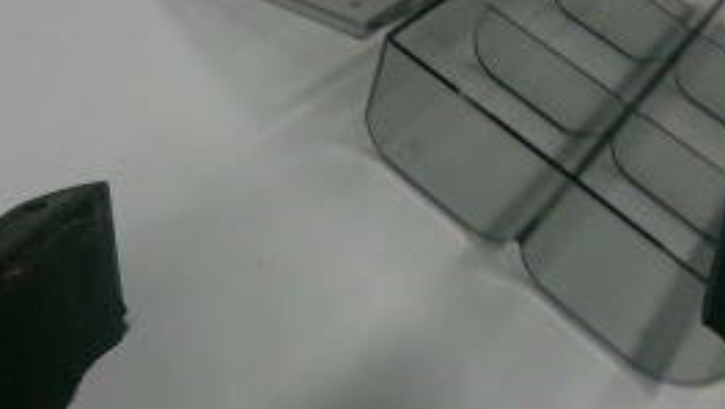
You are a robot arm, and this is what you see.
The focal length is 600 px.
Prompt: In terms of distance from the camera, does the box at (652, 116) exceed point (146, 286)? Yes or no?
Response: yes

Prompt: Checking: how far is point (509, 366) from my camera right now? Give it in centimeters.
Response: 16.5 cm

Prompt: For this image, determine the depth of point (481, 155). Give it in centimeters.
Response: 16.1 cm

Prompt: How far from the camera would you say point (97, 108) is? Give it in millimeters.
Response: 182 mm

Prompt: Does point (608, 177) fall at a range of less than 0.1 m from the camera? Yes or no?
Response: no

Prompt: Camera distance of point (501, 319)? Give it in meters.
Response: 0.172 m

